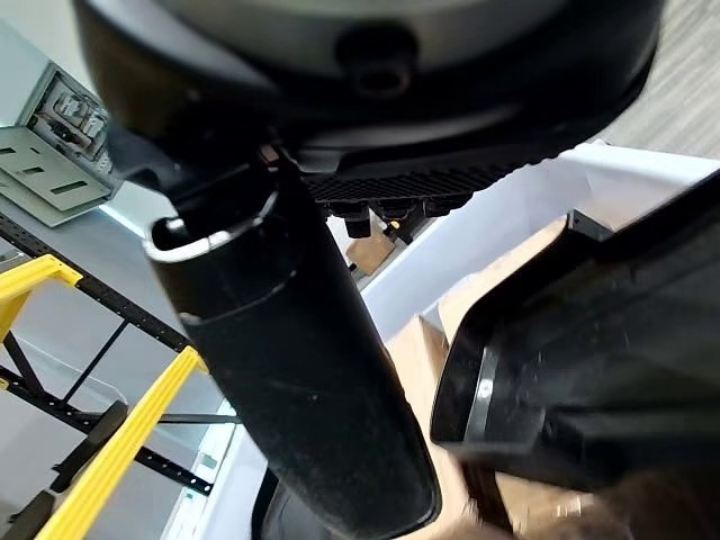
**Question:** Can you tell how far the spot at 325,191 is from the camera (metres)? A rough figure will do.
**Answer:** Approximately 0.08 m.

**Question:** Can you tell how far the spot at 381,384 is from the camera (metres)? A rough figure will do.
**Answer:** Approximately 0.07 m.

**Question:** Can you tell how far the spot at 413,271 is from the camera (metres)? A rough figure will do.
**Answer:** Approximately 0.47 m.

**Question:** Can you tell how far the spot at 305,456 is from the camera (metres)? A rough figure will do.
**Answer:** Approximately 0.07 m.

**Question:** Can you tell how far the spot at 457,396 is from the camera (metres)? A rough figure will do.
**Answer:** Approximately 0.29 m.

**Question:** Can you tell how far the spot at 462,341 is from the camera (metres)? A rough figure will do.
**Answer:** Approximately 0.31 m.

